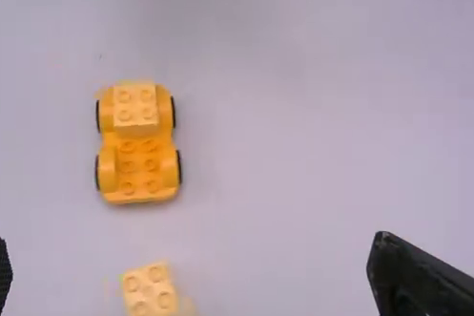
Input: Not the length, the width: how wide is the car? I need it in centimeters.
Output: Around 5 centimeters.
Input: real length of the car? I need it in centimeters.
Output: Around 9 centimeters.
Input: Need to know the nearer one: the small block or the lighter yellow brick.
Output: The small block.
